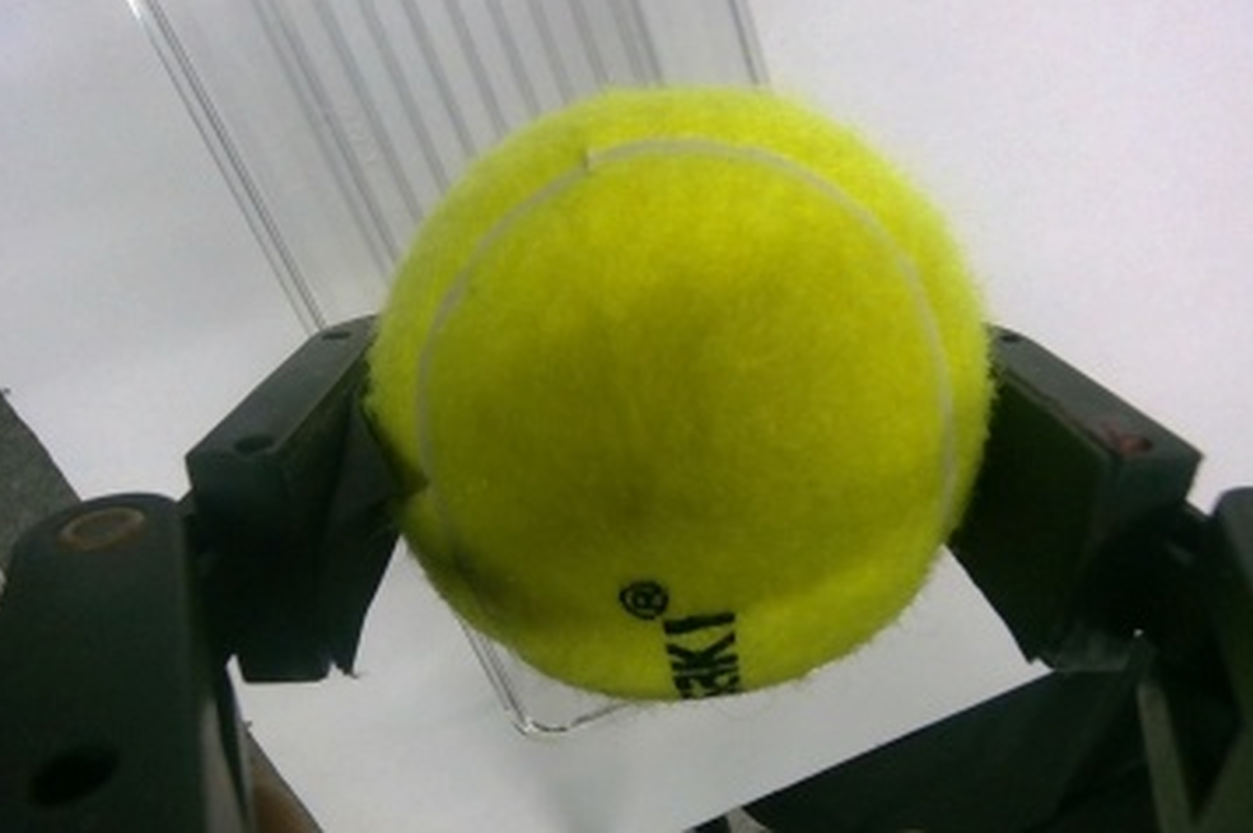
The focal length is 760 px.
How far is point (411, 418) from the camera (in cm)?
8.4
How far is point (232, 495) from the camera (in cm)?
7.3
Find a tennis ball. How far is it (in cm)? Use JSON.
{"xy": [677, 390], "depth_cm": 7.5}
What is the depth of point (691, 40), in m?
0.22
